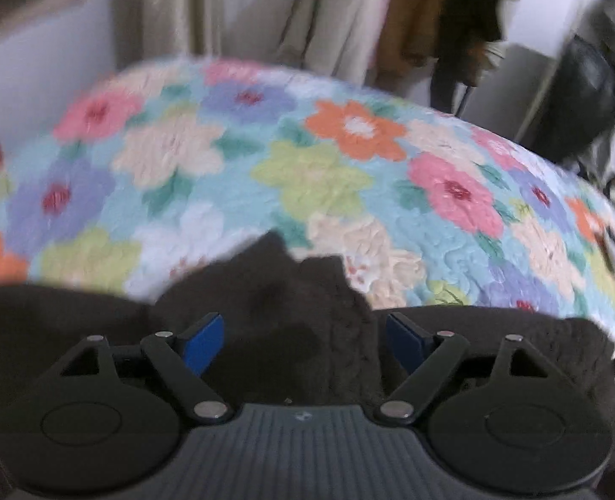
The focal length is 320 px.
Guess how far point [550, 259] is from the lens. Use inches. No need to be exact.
15 in
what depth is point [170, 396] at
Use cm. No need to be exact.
7 cm
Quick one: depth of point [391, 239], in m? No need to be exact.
0.33 m
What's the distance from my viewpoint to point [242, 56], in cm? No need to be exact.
106 cm
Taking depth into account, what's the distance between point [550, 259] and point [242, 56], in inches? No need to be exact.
48 in
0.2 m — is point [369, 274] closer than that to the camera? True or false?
false
